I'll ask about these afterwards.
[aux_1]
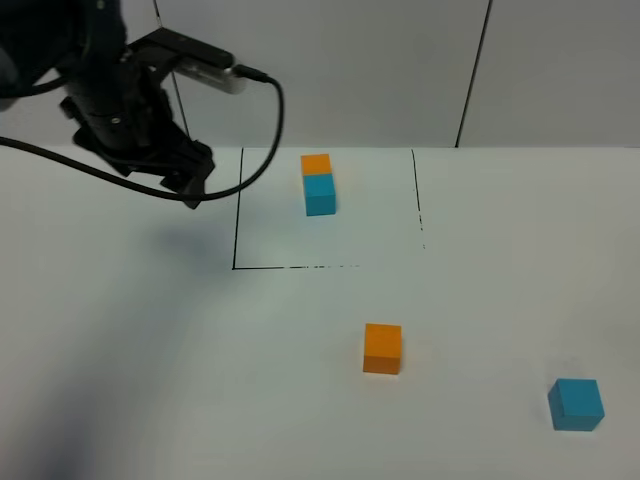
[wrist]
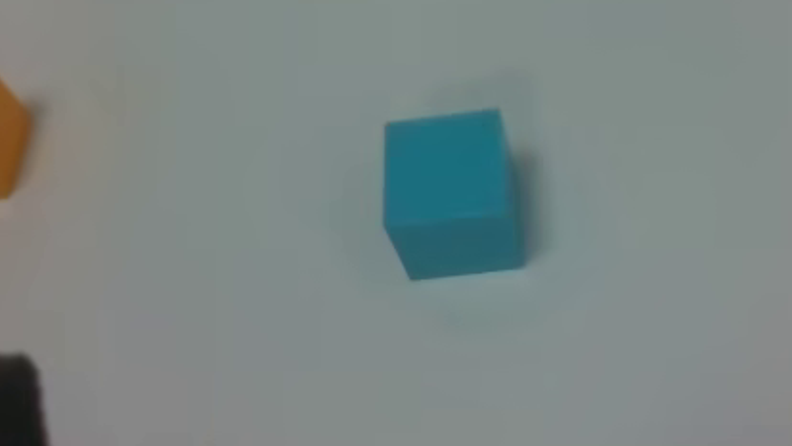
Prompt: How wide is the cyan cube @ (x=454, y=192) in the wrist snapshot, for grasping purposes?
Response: Around 0.041m.

